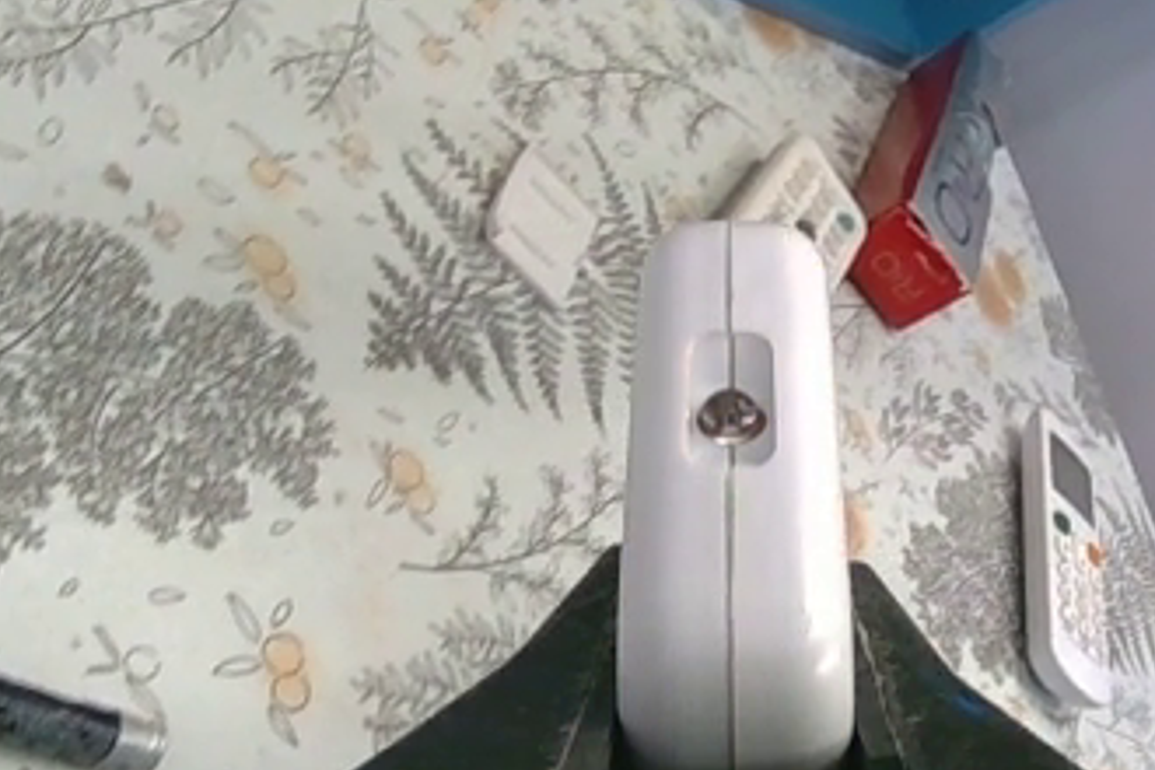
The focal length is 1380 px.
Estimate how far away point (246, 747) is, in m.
0.27
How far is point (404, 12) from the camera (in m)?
0.40
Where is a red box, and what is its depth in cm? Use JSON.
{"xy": [908, 218], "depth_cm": 53.9}
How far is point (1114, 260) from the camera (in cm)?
81.4
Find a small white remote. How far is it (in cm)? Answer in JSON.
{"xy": [1062, 554], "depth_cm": 58.2}
